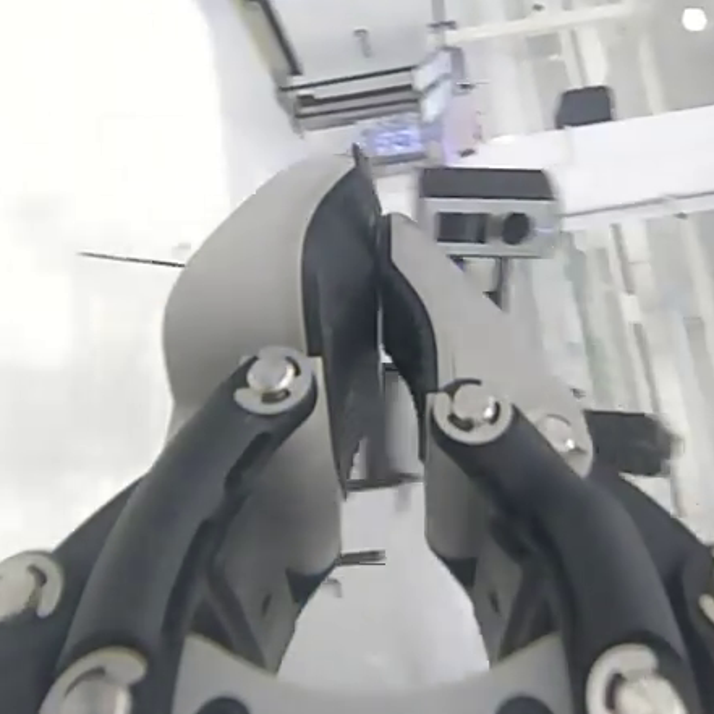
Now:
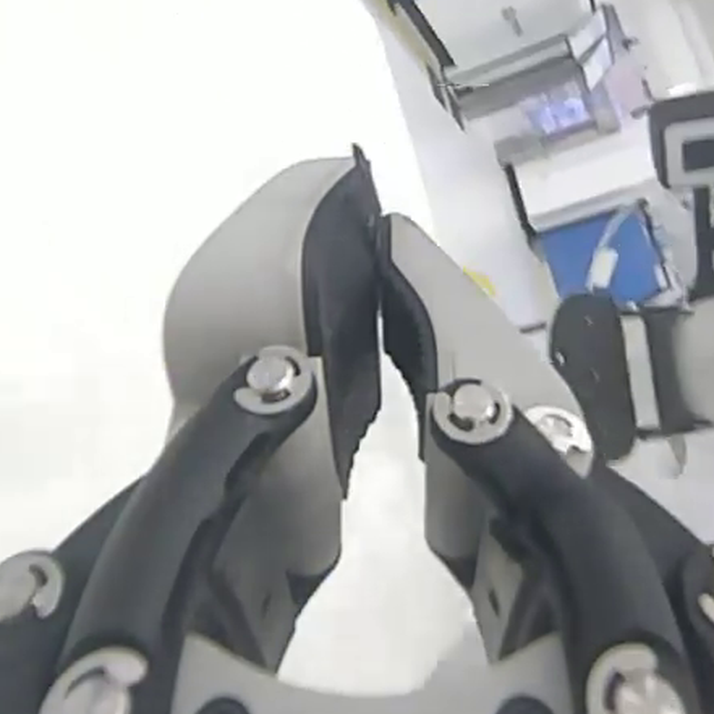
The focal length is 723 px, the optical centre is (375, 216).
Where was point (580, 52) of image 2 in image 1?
[421, 86]
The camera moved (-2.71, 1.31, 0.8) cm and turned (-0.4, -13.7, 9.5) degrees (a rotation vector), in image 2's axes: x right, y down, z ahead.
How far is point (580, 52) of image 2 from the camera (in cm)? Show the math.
In image 1: (421, 86)
Lens distortion: small
Without the rotation = (421, 86) rotated by (0.4, 13.7, -9.5) degrees = (576, 54)
Disparity in x = 576 - 580 = -4 px, too small to triangulate
Depth by eye ≈ 405.6 cm
